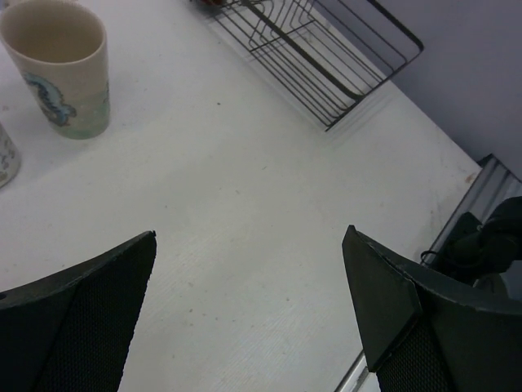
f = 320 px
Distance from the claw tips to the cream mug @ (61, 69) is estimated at 29 centimeters.
